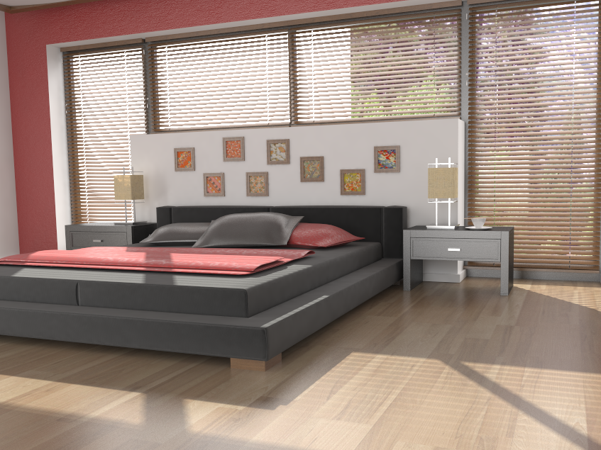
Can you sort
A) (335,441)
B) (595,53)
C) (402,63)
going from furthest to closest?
(402,63) → (595,53) → (335,441)

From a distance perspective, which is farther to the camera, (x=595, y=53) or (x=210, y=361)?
(x=595, y=53)

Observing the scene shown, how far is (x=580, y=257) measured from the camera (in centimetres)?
453

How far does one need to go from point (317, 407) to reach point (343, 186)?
295cm

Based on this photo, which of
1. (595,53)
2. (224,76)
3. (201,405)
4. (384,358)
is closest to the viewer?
(201,405)

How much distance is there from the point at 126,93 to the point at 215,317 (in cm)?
389

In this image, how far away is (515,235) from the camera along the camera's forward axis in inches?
186

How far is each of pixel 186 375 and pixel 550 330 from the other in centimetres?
181

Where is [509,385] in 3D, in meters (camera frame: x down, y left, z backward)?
(0.60, -0.77, -2.29)

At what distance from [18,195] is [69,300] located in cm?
377

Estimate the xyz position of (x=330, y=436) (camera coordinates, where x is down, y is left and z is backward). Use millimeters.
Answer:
(639, -90, -1884)

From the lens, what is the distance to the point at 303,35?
5.33m

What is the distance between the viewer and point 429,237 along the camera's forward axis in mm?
4617

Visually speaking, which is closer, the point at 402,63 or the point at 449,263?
the point at 449,263

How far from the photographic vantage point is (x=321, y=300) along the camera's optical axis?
10.1 ft

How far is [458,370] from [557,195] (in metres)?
2.54

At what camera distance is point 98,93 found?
6122 mm

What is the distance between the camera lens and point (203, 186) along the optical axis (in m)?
5.42

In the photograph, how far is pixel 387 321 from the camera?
11.1 ft

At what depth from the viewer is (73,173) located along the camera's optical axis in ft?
20.8

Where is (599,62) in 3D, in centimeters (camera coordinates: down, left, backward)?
(-114, -210, -438)

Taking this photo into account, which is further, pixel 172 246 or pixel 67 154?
pixel 67 154

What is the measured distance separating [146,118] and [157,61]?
538 mm
